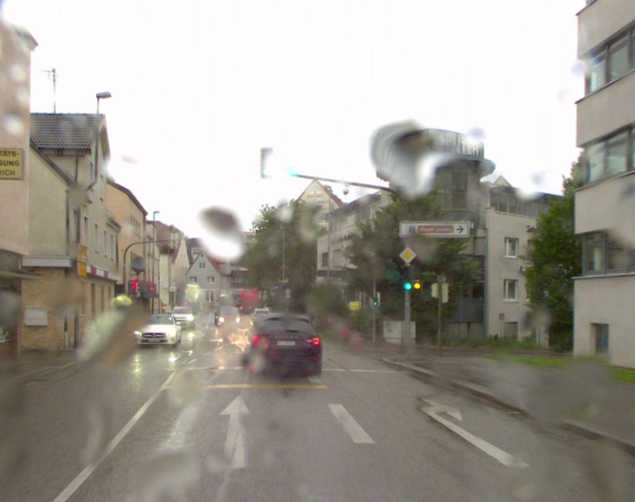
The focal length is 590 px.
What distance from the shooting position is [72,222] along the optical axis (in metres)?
23.6

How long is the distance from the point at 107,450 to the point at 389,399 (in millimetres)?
5372

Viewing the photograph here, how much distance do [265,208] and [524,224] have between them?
35755 millimetres

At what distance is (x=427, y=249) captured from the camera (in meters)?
39.6

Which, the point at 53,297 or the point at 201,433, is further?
the point at 53,297

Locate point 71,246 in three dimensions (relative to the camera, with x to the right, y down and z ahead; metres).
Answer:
(-10.13, -0.17, 23.39)

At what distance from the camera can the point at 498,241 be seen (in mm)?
44930

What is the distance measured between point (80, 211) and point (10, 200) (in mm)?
9549

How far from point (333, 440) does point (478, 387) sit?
18.1ft

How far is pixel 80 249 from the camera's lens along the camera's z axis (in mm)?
22480

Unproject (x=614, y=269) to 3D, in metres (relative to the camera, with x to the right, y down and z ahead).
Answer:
(9.03, 0.65, 19.06)

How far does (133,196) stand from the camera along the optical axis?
43.1m

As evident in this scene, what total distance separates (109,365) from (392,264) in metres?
23.8

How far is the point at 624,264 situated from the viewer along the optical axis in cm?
1873

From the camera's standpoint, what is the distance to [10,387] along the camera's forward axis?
37.8ft

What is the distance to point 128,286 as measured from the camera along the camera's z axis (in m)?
40.6

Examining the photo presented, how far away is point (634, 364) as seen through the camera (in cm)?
1760

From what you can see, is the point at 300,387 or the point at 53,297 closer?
the point at 300,387

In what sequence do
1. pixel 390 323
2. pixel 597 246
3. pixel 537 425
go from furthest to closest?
pixel 390 323, pixel 597 246, pixel 537 425

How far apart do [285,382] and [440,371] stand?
397 cm

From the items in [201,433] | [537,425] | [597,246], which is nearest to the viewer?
[201,433]

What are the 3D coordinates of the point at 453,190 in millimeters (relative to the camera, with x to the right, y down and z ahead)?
(9667, -4211, 44907)
